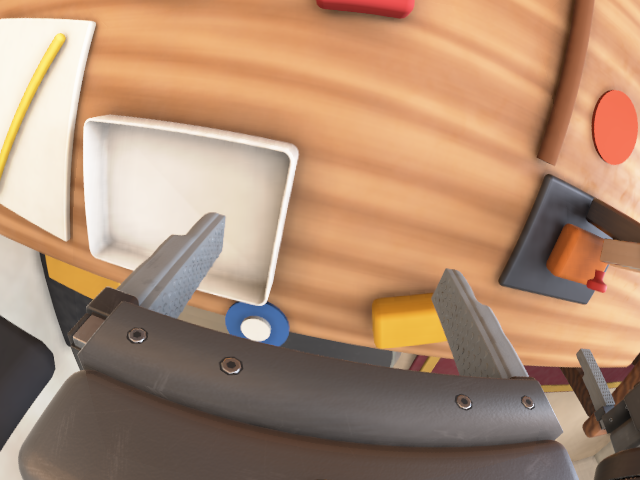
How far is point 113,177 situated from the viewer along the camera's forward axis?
0.295 metres

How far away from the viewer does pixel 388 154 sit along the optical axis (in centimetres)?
27.7

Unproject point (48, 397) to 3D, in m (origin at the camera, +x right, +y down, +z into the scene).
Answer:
(-0.851, 0.494, 0.636)

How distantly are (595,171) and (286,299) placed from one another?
15.71 inches

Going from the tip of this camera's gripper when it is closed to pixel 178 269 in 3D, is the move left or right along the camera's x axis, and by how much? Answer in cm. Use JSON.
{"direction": "left", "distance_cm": 5.5}

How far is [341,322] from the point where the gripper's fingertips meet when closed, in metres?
0.229

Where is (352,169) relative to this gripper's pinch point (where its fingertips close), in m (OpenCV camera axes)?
(0.023, -0.075, 0.133)

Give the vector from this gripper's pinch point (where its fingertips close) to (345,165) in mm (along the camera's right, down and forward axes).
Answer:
(16, -78, 132)

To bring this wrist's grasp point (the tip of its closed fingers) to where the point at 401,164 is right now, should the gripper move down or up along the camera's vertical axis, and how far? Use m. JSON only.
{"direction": "up", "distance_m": 0.080}

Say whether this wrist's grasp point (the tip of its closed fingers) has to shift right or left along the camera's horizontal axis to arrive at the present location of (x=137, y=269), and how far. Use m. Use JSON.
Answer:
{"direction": "left", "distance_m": 0.068}

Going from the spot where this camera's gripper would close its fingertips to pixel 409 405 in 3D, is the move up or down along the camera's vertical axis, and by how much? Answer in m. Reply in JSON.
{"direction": "down", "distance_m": 0.024}

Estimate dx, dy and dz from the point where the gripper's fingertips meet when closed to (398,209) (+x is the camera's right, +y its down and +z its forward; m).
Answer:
(0.069, -0.039, 0.147)

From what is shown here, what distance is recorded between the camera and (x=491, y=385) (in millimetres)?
64

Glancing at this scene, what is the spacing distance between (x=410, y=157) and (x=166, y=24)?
271mm

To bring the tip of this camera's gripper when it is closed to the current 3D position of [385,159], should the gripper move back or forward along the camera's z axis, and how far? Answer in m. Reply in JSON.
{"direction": "forward", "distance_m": 0.127}

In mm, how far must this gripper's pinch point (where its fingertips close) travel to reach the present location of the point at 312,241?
168

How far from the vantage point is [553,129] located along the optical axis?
23.5 cm

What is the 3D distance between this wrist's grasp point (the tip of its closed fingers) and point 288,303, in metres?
0.216

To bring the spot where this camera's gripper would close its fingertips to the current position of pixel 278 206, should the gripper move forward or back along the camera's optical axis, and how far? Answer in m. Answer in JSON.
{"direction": "forward", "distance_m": 0.149}

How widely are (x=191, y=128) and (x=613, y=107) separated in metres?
0.450
